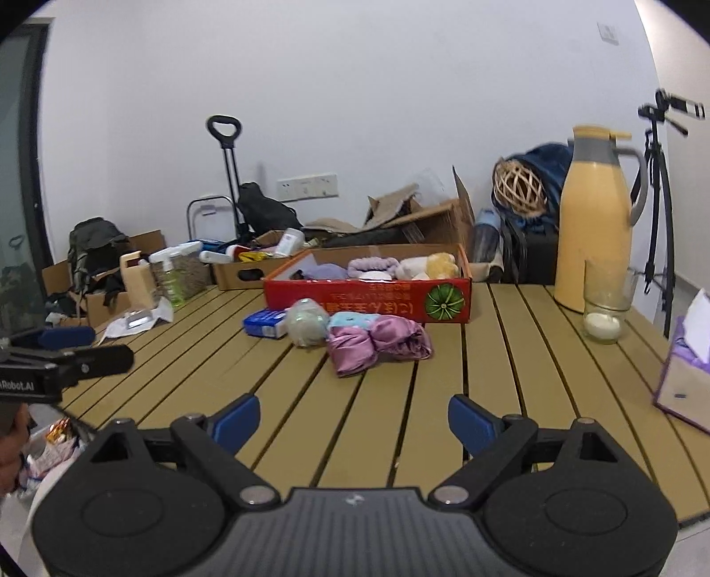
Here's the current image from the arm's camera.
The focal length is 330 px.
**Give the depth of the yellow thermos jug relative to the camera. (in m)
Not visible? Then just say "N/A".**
Around 0.388 m.

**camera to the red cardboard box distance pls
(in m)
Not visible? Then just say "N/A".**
Maybe 0.490 m.

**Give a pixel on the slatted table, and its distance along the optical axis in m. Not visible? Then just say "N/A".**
[510, 377], 0.338 m

